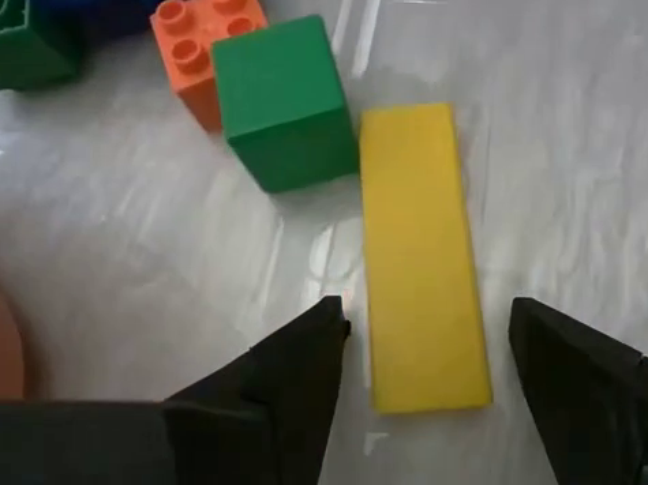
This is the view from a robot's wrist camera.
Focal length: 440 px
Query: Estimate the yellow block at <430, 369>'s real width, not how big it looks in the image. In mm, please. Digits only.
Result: 25
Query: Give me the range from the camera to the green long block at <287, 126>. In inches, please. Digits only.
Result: 4.1
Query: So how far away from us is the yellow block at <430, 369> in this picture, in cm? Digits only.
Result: 9.8
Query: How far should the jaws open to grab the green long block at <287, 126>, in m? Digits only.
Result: 0.029
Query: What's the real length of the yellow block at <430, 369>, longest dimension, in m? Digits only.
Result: 0.077
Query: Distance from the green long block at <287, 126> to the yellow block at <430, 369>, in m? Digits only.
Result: 0.065
